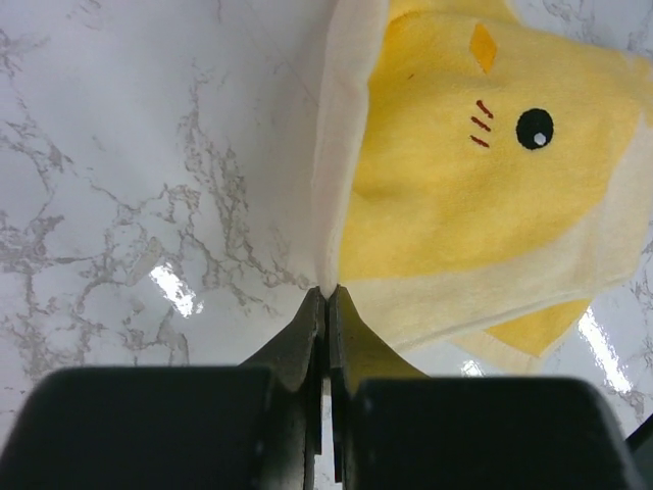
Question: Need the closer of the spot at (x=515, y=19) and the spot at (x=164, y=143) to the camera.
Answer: the spot at (x=164, y=143)

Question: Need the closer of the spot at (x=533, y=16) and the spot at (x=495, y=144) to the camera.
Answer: the spot at (x=495, y=144)

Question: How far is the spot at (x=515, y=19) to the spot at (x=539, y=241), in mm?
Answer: 123 mm

